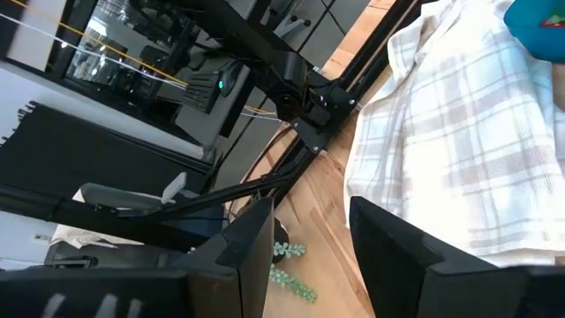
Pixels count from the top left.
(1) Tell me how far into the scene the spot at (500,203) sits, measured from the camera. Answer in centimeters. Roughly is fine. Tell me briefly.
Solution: From where the picture was taken, the spot at (500,203) is about 27 cm away.
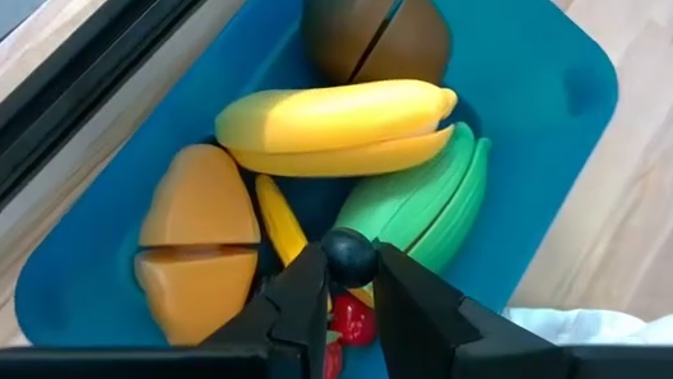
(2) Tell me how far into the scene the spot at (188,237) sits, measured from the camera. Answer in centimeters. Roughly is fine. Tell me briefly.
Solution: From where the picture was taken, the spot at (188,237) is about 14 cm away.
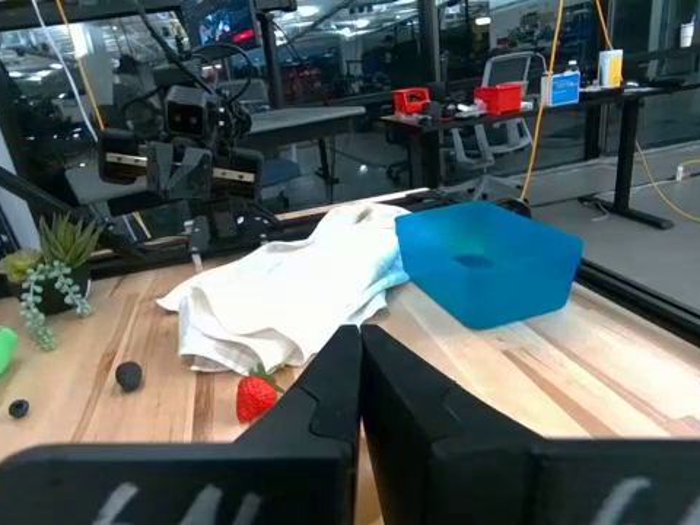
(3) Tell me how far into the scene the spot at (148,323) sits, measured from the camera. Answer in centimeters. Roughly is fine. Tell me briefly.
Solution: From where the picture was taken, the spot at (148,323) is about 54 cm away.
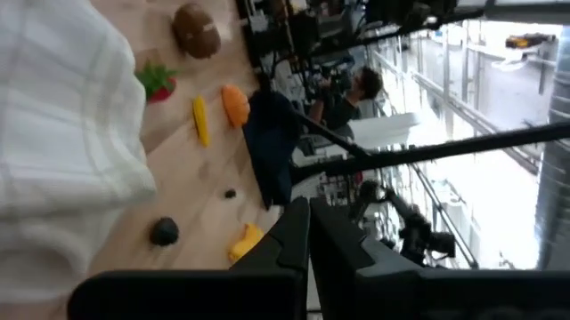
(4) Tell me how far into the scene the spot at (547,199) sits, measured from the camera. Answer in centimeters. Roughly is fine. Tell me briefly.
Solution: From where the picture was taken, the spot at (547,199) is about 231 cm away.
